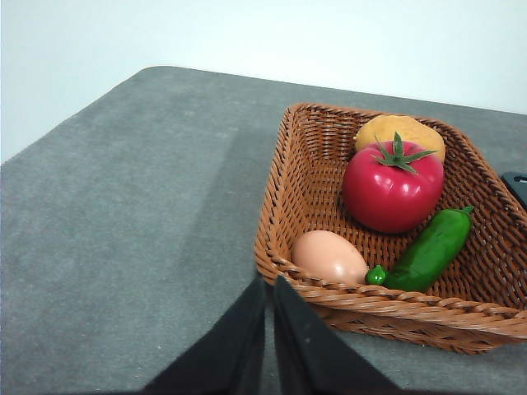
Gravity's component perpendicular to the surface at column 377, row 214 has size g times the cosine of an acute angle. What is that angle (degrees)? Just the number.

75

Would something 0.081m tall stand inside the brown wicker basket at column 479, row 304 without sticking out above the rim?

nope

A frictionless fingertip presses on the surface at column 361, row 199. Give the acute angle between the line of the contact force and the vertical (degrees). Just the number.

84

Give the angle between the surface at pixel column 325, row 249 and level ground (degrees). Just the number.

20

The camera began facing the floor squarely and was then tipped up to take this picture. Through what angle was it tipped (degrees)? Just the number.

57

